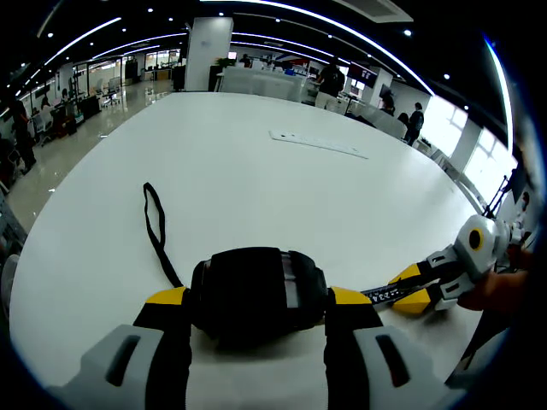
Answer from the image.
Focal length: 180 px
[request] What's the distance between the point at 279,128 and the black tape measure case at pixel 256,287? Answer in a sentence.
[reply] I'd say 18.0 inches.
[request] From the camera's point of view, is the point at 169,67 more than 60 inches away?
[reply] Yep.
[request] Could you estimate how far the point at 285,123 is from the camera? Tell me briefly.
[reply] Approximately 19.8 inches.
